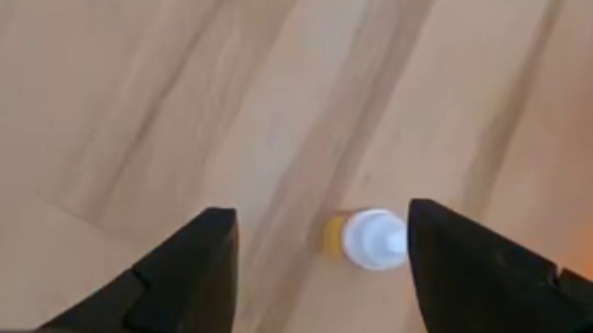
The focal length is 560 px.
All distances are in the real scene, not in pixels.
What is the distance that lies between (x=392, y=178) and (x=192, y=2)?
94 millimetres

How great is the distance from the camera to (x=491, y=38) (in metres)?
0.207

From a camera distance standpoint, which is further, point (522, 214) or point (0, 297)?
point (522, 214)

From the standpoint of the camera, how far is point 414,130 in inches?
7.80

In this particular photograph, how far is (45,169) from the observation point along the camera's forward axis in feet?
0.578

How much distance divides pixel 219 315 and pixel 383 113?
12.8 centimetres

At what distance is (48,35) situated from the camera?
7.12 inches

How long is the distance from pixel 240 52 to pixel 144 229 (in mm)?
69

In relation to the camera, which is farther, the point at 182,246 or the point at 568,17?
the point at 568,17

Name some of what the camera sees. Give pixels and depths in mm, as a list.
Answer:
- small white-capped yellow bottle (368, 239): 151 mm

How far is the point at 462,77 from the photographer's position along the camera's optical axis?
0.203m

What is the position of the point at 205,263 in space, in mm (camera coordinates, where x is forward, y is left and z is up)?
(75, 12, -13)

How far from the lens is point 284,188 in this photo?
7.41 inches

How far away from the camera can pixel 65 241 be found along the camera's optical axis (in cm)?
17.5

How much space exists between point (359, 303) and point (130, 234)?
3.11 inches

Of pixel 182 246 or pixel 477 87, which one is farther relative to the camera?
pixel 477 87

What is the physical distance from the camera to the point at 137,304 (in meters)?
0.064

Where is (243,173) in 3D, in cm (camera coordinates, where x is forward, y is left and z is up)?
(18.7, 1.8, -0.2)
